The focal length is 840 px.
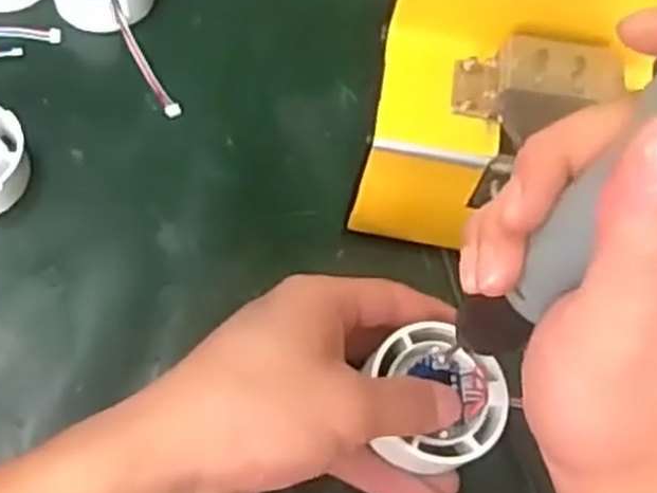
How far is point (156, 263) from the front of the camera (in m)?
0.370

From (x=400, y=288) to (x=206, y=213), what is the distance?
4.06 inches

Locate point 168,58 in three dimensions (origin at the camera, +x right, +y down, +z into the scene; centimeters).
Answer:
(-8.2, -9.6, 42.2)

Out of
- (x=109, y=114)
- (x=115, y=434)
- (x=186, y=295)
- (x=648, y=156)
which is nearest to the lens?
(x=648, y=156)

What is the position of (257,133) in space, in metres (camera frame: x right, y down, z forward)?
(-0.035, -0.055, 0.406)

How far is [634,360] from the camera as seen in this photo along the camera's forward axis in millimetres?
198

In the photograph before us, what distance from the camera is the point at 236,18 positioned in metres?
0.441

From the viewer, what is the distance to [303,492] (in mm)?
336

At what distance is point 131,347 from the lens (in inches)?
13.83

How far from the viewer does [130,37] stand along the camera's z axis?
1.391 feet

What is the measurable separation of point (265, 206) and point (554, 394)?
20.5cm

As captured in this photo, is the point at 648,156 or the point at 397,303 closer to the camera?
the point at 648,156

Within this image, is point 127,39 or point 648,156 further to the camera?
point 127,39

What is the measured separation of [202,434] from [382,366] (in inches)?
3.55

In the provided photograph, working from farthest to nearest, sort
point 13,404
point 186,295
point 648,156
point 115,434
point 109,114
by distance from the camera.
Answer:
point 109,114 → point 186,295 → point 13,404 → point 115,434 → point 648,156

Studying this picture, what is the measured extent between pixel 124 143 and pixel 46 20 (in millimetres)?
91

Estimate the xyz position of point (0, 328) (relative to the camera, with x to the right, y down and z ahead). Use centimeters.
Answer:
(-14.0, 3.5, 34.9)

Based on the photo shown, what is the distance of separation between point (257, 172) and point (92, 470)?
18.2 cm

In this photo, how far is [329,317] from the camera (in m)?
0.300

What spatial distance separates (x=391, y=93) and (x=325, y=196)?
0.077 m

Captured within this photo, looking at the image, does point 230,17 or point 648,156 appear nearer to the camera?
point 648,156

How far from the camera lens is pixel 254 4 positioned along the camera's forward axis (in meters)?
0.446

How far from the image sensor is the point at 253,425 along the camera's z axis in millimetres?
265
